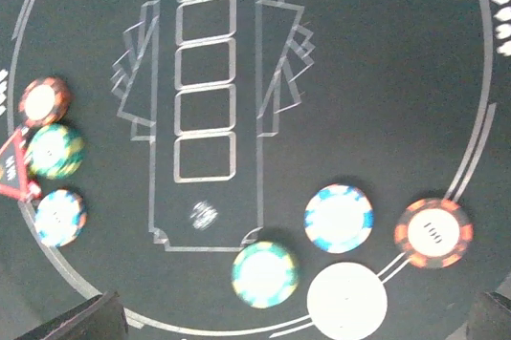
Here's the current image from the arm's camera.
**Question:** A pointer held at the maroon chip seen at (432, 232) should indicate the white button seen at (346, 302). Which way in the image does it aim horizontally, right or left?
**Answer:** left

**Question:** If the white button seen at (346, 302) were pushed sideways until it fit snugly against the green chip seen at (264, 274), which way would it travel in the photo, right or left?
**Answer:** left

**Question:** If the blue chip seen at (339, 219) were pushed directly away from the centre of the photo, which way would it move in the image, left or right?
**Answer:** right

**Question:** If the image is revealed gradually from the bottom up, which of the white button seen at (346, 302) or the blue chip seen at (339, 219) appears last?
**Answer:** the blue chip

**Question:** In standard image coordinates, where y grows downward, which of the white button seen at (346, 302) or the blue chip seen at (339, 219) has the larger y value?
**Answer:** the white button

